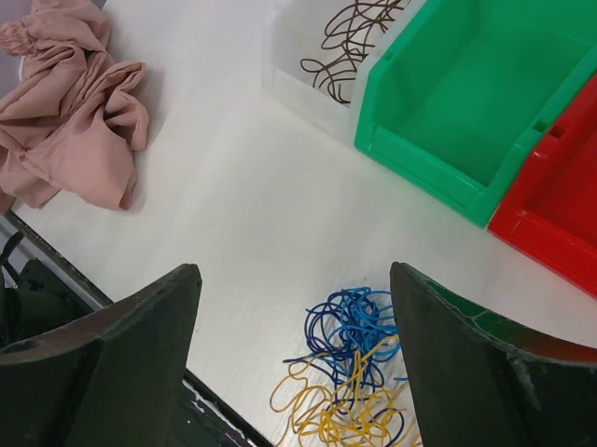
[request] Answer this for the image: the surface at (173, 246) closer to the camera than the surface at (349, 185)? Reply YES or NO.
[reply] NO
[request] How far apart are the surface at (346, 29) and the surface at (229, 24) in real space, point to point?
[reply] Roughly 15.9 centimetres in a straight line.
[request] The surface at (346, 29) and the surface at (229, 24): which is further from the camera?
[reply] That's the surface at (229, 24).
[request] how far the surface at (291, 117) from the surface at (47, 51)
[reply] I'd say 32.4 centimetres.
[request] How far is the surface at (47, 51) from me, looking through this camera?
[reply] Roughly 48.3 centimetres from the viewpoint.
[request] What distance separates the surface at (291, 117) from the camera?
[reply] 40.4 centimetres, roughly.
[request] The surface at (132, 223) — depth?
[reply] About 45.3 centimetres from the camera.
[request] Please estimate how far the surface at (173, 246) lies from the surface at (349, 185).
[reply] Around 19.4 centimetres, point to point.
